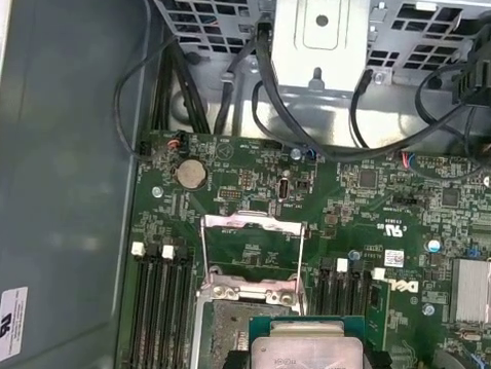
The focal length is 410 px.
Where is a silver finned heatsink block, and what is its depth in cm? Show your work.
Pixel: (488, 292)
Edges: (486, 323), (490, 261)
Size in the image = √((490 - 486)² + (323 - 261)²) = 62 px
Real size ≈ 4.1 cm
Depth = focal length × real size / size in the image = 410 × 4.1 / 62 = 27.1 cm
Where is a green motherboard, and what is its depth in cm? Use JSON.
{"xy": [421, 226], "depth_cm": 28.2}
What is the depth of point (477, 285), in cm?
26.9
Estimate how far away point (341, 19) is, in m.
0.208
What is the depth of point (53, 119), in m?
0.185
